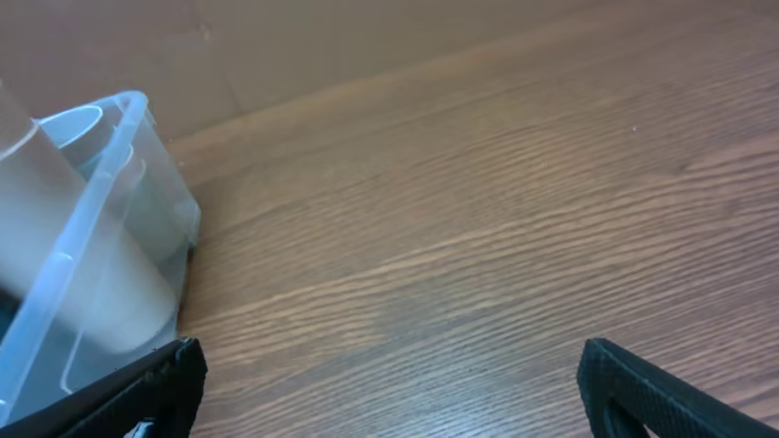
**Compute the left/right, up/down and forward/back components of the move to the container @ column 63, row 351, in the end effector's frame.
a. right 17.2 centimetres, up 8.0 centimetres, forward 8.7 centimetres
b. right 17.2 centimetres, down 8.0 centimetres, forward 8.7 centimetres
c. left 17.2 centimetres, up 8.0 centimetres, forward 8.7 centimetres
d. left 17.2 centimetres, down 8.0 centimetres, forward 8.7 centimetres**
d.

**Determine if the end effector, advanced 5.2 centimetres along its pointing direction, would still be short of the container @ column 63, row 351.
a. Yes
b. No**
a.

